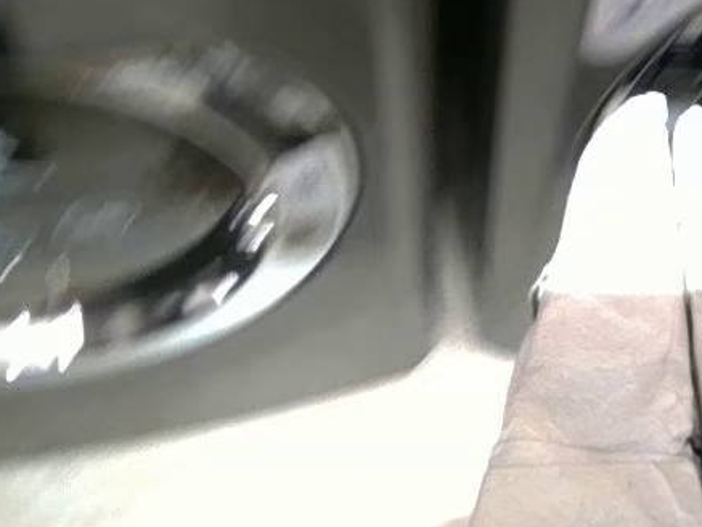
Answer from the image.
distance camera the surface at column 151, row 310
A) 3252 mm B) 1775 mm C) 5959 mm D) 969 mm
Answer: D) 969 mm
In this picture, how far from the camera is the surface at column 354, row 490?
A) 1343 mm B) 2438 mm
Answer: A) 1343 mm
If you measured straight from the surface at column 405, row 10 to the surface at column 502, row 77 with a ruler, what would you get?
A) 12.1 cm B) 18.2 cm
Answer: A) 12.1 cm
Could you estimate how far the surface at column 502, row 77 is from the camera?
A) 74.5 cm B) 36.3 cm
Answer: A) 74.5 cm
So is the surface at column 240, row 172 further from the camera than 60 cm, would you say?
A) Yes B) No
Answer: A) Yes
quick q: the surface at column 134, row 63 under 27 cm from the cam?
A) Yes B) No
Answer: B) No
